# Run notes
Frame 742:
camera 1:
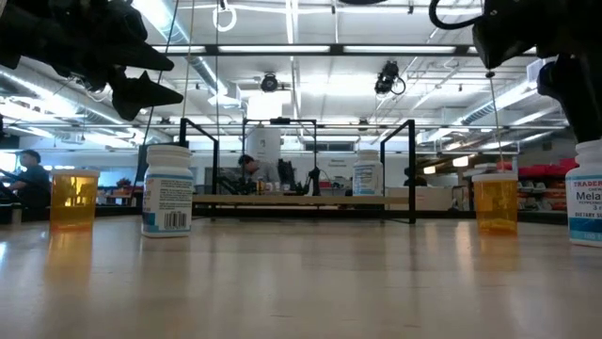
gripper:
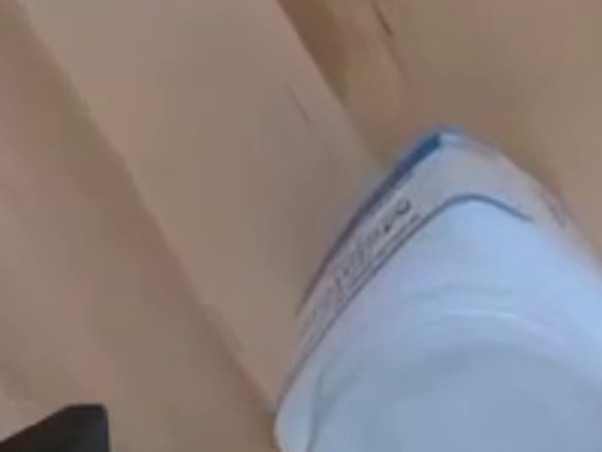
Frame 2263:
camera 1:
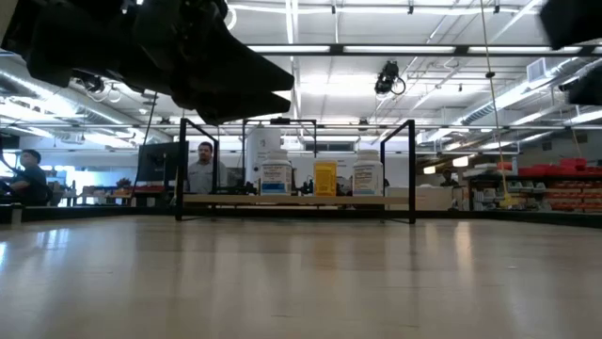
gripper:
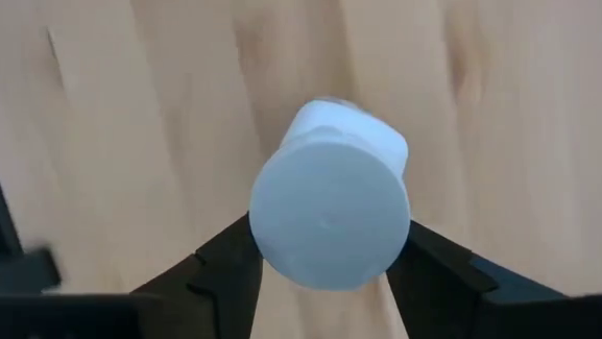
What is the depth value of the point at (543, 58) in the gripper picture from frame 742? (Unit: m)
0.180 m.
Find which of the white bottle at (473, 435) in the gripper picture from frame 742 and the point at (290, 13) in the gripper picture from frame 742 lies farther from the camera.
The point at (290, 13) in the gripper picture from frame 742.
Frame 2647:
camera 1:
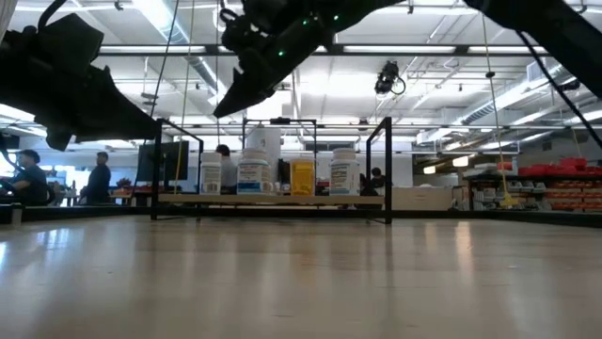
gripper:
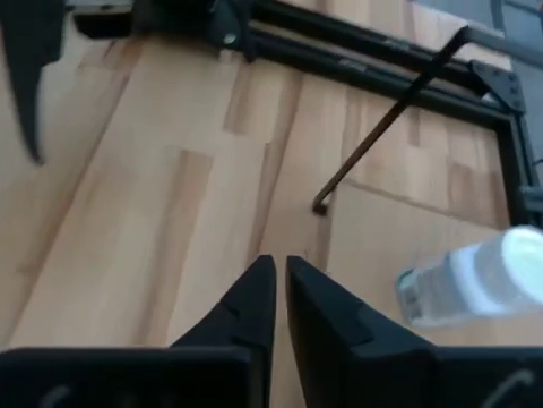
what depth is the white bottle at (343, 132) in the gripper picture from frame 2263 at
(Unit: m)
0.083 m.
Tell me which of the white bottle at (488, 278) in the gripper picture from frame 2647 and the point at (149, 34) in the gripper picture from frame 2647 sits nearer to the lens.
The white bottle at (488, 278) in the gripper picture from frame 2647.
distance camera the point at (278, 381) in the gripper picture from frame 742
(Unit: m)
0.201 m.
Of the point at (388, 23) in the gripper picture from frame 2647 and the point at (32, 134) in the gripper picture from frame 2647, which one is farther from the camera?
The point at (388, 23) in the gripper picture from frame 2647.
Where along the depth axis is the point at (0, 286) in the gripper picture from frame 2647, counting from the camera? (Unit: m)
0.229 m.
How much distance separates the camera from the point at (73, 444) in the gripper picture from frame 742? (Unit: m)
0.094 m.
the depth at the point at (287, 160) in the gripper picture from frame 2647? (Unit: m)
0.331 m.
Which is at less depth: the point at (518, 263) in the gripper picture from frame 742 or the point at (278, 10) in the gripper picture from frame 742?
The point at (518, 263) in the gripper picture from frame 742.
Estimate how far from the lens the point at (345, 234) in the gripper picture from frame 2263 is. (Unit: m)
0.080 m.
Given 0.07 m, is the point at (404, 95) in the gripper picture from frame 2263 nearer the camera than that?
No.
